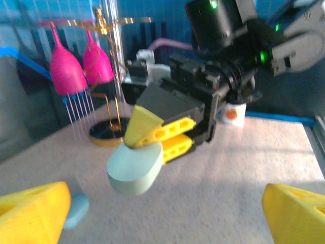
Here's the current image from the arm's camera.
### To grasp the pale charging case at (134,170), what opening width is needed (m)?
0.044 m

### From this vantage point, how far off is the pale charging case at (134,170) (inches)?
6.1 in

